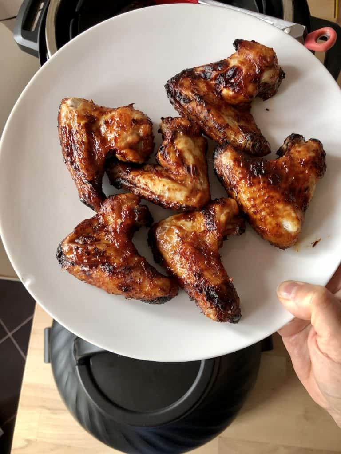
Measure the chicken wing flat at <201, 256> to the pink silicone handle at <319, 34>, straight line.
0.214 m
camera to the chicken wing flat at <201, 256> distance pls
0.471 m
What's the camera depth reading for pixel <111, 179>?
0.498 m
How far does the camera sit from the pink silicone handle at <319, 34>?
0.518 m
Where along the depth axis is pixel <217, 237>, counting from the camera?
0.471 m
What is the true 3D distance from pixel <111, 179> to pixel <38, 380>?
0.229 m
